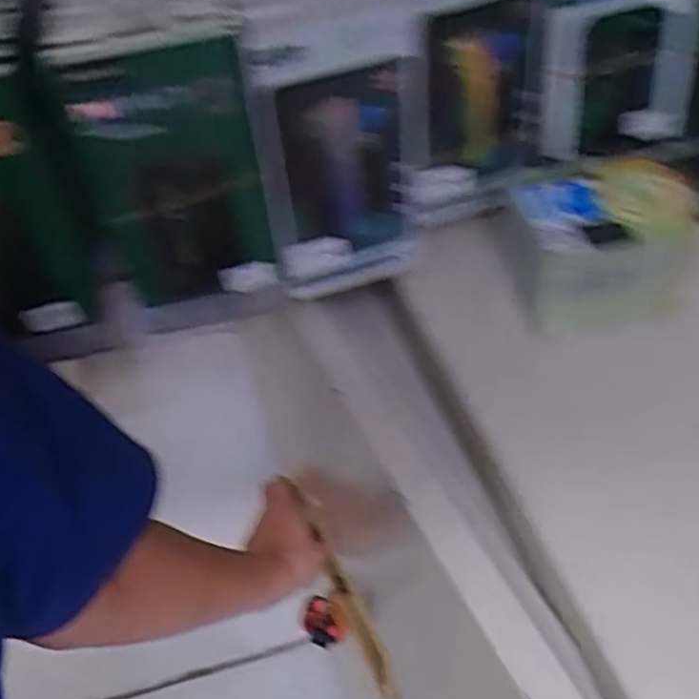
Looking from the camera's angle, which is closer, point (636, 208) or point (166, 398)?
point (636, 208)

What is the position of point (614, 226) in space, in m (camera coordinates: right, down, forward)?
(0.155, -0.072, 0.425)

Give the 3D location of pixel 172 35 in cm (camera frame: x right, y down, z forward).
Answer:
(-8.2, -14.4, 33.0)

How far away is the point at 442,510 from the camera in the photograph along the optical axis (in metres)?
0.384

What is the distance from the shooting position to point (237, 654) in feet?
4.584

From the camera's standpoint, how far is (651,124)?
0.480m

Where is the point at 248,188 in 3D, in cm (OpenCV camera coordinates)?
(-5.6, -8.8, 39.3)

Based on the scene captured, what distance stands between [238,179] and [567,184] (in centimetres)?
20.8

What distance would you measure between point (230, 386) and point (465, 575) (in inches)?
17.24

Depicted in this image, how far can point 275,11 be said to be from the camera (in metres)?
0.348

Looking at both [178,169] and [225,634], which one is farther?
[225,634]

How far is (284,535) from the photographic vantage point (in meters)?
0.782

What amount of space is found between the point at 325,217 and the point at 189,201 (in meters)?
0.084

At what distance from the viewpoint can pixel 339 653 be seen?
4.456 feet

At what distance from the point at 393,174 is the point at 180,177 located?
0.416 ft

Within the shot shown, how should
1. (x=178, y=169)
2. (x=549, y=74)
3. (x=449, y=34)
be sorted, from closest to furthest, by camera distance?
(x=178, y=169) → (x=449, y=34) → (x=549, y=74)

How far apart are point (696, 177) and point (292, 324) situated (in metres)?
0.274

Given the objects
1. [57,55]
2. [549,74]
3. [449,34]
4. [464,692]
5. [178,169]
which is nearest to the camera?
[57,55]

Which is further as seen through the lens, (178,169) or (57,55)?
(178,169)

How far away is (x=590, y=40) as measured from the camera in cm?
40.9

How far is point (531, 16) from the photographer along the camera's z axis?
41.6 cm

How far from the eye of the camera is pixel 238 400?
2.476ft

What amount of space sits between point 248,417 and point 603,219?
1.455 ft
